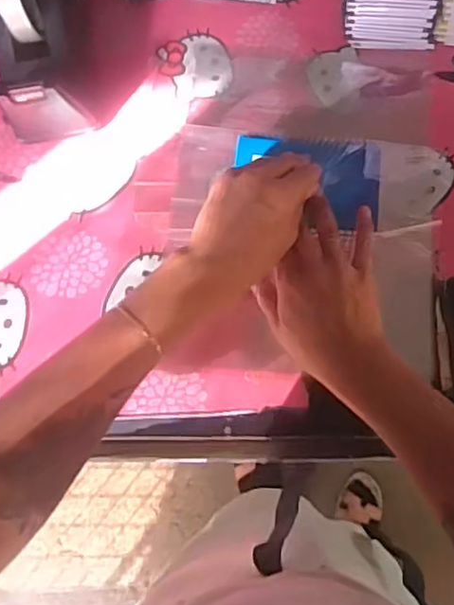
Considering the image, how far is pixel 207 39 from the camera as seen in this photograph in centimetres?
63.1

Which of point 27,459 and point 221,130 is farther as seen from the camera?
point 221,130

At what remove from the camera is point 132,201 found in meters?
0.61

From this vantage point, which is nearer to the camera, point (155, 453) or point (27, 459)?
point (27, 459)

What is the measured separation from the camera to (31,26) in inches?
22.22

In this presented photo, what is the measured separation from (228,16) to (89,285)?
0.32 meters

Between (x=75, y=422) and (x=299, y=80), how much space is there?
392mm

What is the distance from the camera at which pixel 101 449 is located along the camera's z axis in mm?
578

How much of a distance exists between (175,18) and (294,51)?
139 millimetres

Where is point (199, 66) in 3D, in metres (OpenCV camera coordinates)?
(-0.031, -0.252, 0.624)

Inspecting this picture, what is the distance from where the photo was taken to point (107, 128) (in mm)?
618

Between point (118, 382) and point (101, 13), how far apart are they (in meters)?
0.42

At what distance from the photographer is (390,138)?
593mm

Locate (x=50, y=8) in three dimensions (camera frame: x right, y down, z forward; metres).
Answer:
(-0.166, -0.277, 0.562)

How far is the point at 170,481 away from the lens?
1.48 metres

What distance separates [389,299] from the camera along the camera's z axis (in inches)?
23.67

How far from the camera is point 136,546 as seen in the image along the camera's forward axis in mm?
1457

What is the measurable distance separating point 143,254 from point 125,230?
0.100 ft

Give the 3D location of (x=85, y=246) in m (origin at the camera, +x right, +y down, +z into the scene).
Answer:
(-0.130, -0.058, 0.608)

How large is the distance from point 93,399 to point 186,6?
1.453ft
